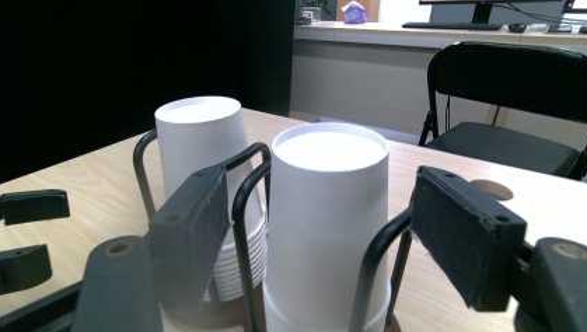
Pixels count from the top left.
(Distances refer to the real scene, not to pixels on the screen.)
point-to-point distance the spot at pixel 413,182–the spot at pixel 236,158 - 291 millimeters
farther one between the spot at pixel 150,116 and the spot at pixel 432,143 - the spot at pixel 150,116
point-to-point distance the spot at pixel 350,252–the spot at pixel 432,143 - 1017 millimeters
the spot at pixel 413,182 camera distance - 398 millimeters
camera range to the spot at pixel 439,98 - 1395 millimeters
camera range to the spot at pixel 74,81 - 1057 millimeters
the spot at pixel 74,81–the spot at pixel 439,98 distance - 1475 millimeters
viewer distance to the spot at pixel 236,158 - 180 millimeters
